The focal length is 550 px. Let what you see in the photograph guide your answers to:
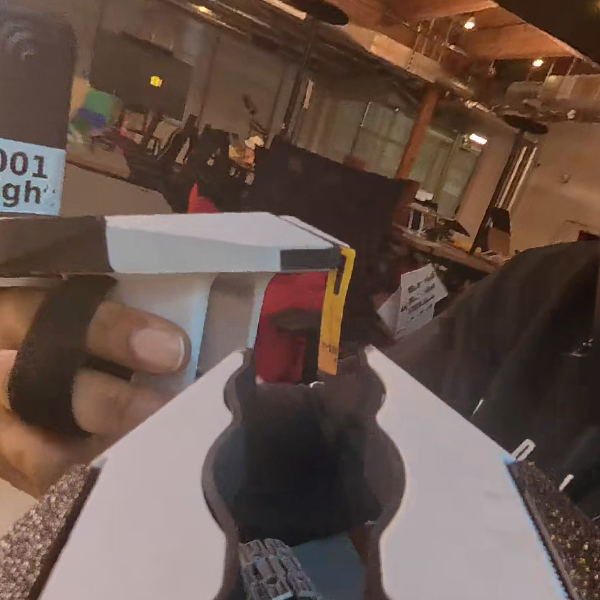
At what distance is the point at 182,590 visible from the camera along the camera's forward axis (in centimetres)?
6.6

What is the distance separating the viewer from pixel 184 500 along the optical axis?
83 millimetres

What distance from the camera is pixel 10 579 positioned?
6.9 cm

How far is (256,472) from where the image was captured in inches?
17.02

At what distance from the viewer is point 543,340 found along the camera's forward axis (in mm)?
367

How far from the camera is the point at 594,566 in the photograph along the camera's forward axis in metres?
0.07

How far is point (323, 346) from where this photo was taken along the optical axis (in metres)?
0.43

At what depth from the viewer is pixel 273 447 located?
0.44m
